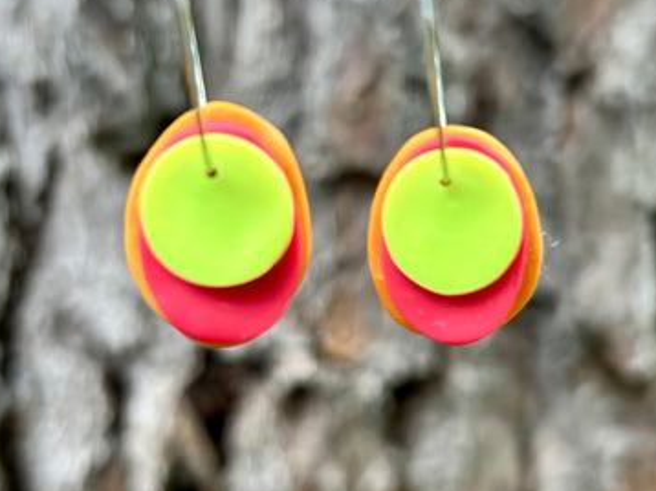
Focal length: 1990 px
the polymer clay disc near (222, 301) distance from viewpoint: 8 inches
